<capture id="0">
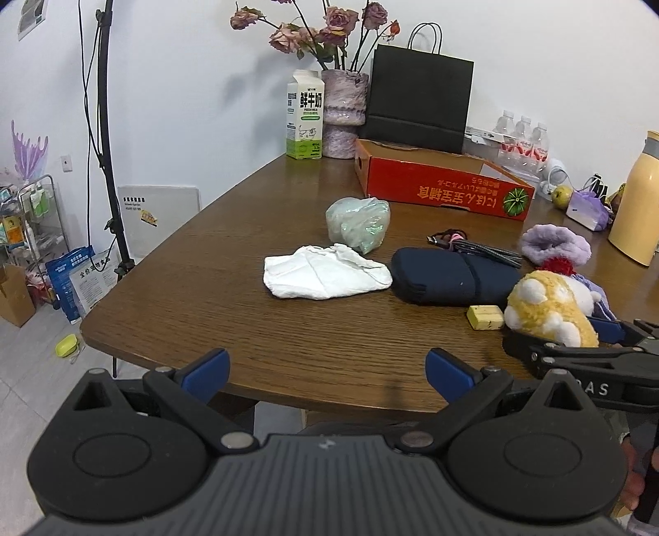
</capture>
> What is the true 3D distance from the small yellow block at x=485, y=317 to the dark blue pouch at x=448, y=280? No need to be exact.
46 mm.
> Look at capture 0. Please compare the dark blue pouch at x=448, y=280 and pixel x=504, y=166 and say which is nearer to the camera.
The dark blue pouch at x=448, y=280.
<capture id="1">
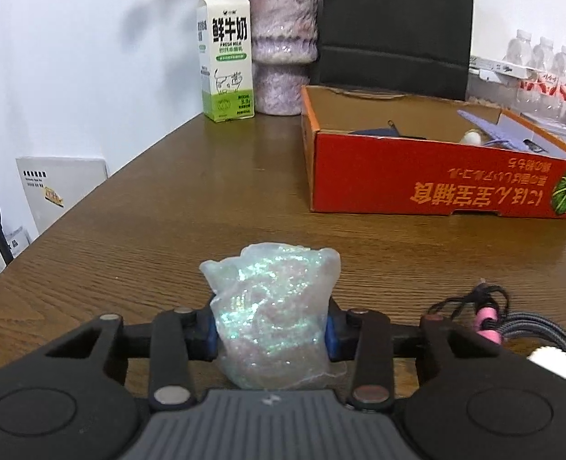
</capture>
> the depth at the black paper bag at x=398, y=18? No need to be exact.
447 mm.
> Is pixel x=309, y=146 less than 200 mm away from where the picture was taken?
No.
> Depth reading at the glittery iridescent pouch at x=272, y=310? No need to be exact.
109 mm.
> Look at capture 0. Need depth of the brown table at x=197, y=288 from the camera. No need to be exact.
261 mm.
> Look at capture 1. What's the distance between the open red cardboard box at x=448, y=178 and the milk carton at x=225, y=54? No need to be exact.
394 mm.
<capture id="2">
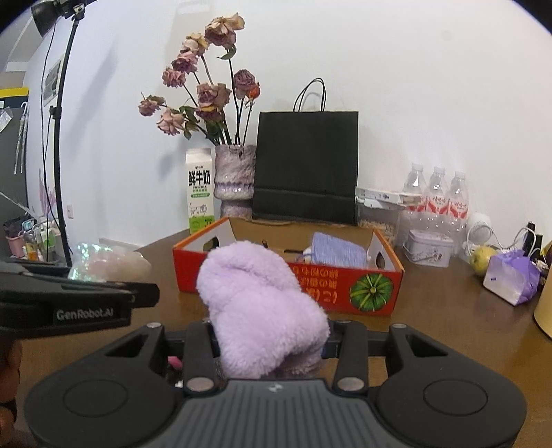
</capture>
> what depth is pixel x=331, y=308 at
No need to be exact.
340 mm.
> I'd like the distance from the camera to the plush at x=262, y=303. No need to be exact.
84 mm.
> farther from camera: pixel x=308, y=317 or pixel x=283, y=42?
Pixel x=283, y=42.
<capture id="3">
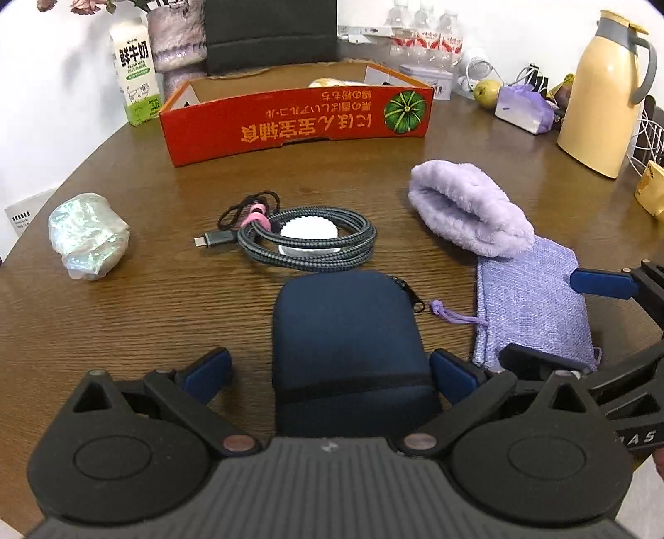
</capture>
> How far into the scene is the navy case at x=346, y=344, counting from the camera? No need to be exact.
130 mm.
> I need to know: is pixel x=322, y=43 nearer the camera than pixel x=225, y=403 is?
No.
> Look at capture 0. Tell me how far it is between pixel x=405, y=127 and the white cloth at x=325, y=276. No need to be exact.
605 mm.
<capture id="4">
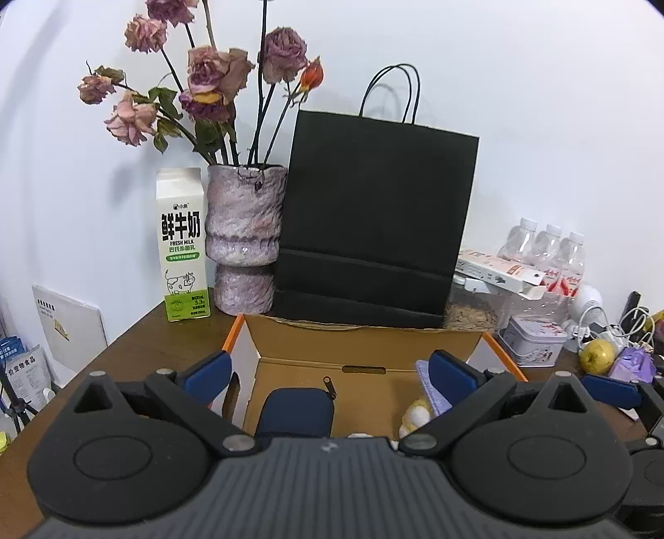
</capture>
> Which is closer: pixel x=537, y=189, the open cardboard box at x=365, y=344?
The open cardboard box at x=365, y=344.
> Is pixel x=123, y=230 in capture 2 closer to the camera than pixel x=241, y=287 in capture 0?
No.
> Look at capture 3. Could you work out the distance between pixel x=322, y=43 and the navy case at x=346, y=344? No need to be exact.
587 mm.
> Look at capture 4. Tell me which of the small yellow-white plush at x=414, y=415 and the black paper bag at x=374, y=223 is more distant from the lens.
The black paper bag.
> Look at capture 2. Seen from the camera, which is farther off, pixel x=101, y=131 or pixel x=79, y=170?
Pixel x=79, y=170.
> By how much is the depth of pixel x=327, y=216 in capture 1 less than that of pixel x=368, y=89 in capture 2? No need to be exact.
269 mm.
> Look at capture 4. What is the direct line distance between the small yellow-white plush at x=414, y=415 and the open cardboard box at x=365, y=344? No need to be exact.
135 mm.
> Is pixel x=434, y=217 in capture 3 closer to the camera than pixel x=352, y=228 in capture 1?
Yes.
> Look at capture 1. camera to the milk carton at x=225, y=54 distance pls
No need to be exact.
483 mm.
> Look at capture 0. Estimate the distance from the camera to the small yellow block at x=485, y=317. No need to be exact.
236 mm.
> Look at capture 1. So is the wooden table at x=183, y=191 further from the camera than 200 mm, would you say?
Yes.
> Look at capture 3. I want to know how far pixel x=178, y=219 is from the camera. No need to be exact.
244 mm.
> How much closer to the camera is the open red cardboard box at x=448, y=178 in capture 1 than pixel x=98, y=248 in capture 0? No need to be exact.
961 mm.
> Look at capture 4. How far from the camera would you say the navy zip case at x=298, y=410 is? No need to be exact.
275 mm.
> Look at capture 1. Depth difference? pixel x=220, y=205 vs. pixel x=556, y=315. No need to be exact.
124 mm.
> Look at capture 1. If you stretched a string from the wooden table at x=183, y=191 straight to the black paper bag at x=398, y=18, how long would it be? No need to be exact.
430 mm.
